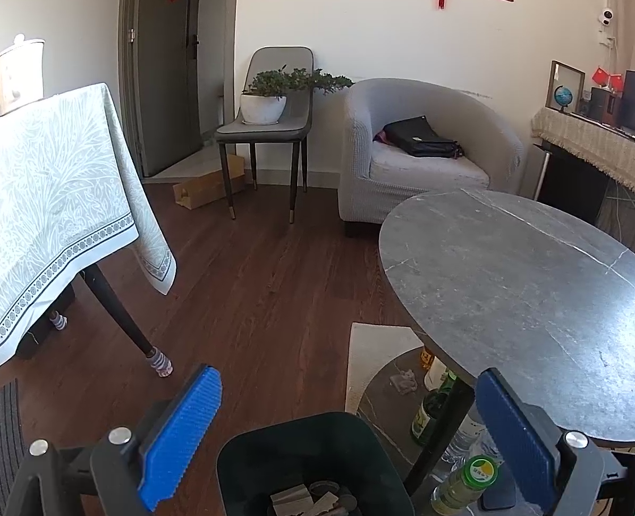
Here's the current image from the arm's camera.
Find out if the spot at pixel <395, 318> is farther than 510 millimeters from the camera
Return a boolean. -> true
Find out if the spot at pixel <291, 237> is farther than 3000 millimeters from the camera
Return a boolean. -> false
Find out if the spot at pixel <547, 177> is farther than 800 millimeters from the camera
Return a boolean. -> true
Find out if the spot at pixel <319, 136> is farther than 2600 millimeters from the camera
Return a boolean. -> false
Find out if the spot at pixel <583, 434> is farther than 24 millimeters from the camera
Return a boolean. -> true
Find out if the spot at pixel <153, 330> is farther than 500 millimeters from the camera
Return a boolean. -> true
